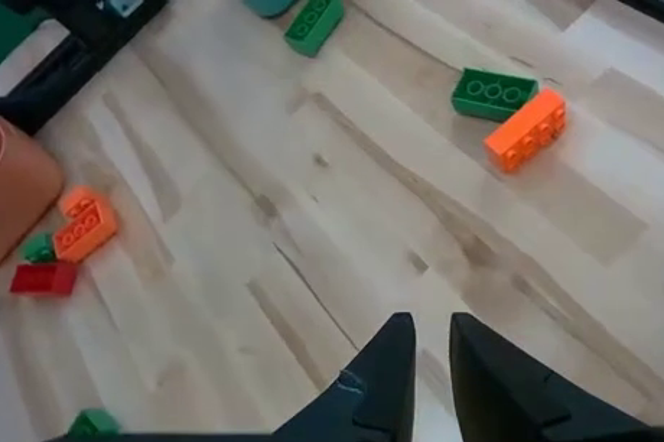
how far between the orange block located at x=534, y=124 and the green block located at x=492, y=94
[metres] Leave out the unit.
0.060

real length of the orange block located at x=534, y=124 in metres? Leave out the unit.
0.068

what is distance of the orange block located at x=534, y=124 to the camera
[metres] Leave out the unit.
0.349

